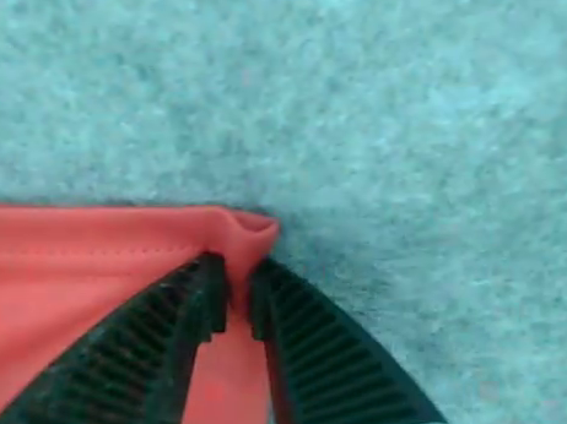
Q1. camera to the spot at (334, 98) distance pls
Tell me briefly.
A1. In this image, the depth of the spot at (334, 98) is roughly 10 cm.

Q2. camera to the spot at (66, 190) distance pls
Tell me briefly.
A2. In this image, the depth of the spot at (66, 190) is roughly 11 cm.

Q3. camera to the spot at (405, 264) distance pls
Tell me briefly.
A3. In this image, the depth of the spot at (405, 264) is roughly 12 cm.

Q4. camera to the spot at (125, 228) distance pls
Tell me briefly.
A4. In this image, the depth of the spot at (125, 228) is roughly 12 cm.

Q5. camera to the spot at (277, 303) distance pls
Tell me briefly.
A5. In this image, the depth of the spot at (277, 303) is roughly 11 cm.

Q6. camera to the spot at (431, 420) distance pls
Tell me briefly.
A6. In this image, the depth of the spot at (431, 420) is roughly 9 cm.

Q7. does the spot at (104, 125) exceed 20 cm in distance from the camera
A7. Nope

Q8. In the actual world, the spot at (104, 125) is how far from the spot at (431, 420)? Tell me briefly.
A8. The spot at (431, 420) lies at a distance from the spot at (104, 125) of about 8 cm.

